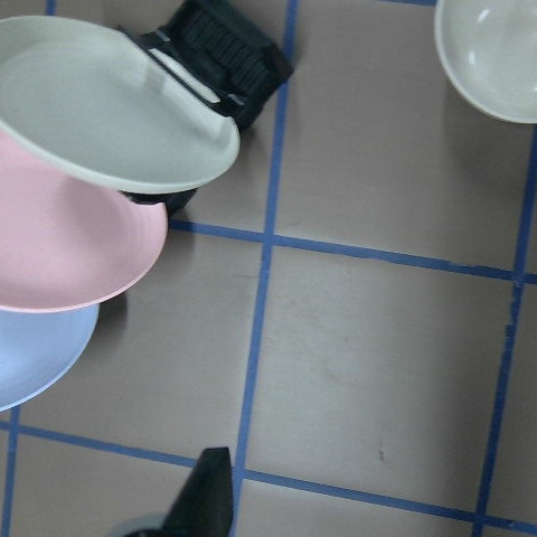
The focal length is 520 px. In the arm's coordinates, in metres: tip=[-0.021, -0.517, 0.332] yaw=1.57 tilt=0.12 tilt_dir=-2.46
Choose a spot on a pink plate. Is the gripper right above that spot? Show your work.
Pink plate: at (68, 243)
Where the gripper would land: (388, 321)
Error right in the image ≈ -0.277 m
Error up in the image ≈ 0.081 m
Image right, in the arm's axes = (cos(yaw), sin(yaw)) = (cos(1.57), sin(1.57)) = (0.001, 1.000)
Image up, in the arm's axes = (-sin(yaw), cos(yaw)) = (-1.000, 0.001)
Move = error right · image right + error up · image up = -0.277 · (0.001, 1.000) + 0.081 · (-1.000, 0.001) = (-0.081, -0.277) m
New position = tip + move = (-0.021, -0.517) + (-0.081, -0.277) = (-0.102, -0.794) m
Length of the move = √((-0.081)² + (-0.277)²) = 0.289 m
Lined up (within 0.02 m)? 0.289 ≥ 0.02, so no
